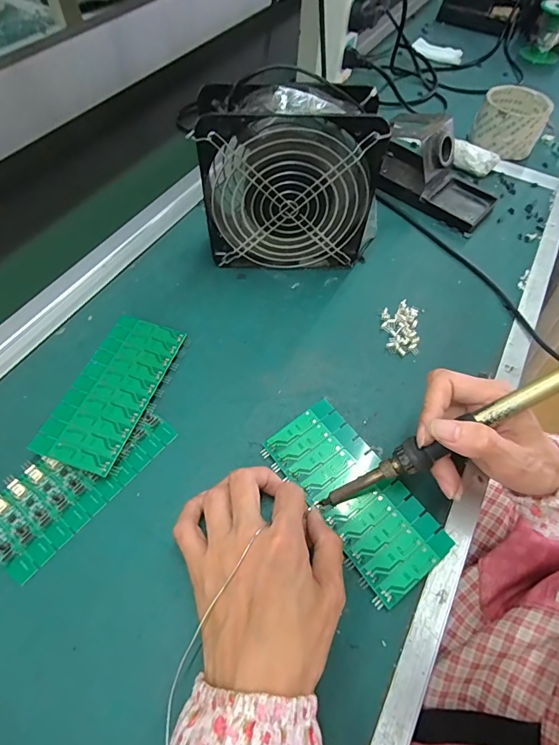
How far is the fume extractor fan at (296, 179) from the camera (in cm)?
35.8
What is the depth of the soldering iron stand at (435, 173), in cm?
45.9
